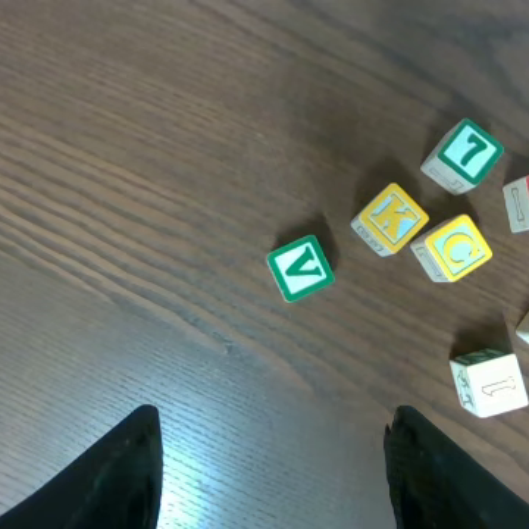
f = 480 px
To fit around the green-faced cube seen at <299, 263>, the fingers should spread 3.1 cm.
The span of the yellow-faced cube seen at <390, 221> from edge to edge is 3.4 cm.
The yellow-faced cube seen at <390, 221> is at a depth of 27.1 cm.
